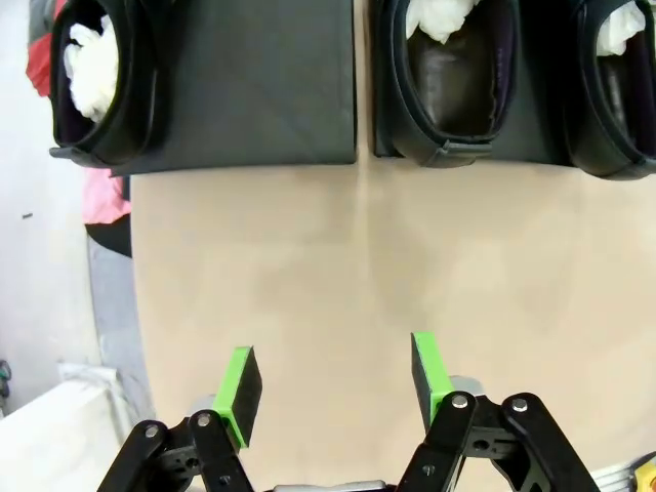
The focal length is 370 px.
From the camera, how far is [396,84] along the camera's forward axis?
18.5cm

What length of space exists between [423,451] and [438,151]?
147 mm

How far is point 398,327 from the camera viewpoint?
0.347 metres

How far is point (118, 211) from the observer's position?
32.50 inches

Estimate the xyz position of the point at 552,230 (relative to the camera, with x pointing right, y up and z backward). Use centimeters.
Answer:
(22.1, 2.2, -32.3)

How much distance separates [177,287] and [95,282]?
1.307m

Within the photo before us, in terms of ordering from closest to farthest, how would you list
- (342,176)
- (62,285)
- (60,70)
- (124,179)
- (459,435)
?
(459,435) < (60,70) < (342,176) < (124,179) < (62,285)

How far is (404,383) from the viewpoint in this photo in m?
0.352

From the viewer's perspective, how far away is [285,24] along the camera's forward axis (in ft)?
0.781

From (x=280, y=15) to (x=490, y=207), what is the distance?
0.248m

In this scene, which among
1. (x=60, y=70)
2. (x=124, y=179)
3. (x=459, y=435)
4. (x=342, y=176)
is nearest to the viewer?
(x=459, y=435)

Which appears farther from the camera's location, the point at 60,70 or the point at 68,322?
the point at 68,322

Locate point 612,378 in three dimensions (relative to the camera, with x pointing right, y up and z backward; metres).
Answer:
(0.335, -0.149, -0.331)

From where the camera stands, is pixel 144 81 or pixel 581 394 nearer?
pixel 144 81

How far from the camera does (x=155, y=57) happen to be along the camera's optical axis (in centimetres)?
22.4

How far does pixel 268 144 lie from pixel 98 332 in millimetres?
1541

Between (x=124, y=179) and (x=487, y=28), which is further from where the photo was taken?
(x=124, y=179)

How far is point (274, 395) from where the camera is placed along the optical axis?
36.5 centimetres

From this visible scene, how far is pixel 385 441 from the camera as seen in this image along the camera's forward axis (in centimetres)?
36.1

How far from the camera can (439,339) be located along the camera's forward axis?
34.5 centimetres

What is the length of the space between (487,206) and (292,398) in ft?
0.891

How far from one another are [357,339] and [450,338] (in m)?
0.092

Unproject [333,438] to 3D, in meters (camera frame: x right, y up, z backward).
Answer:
(0.004, -0.199, -0.365)
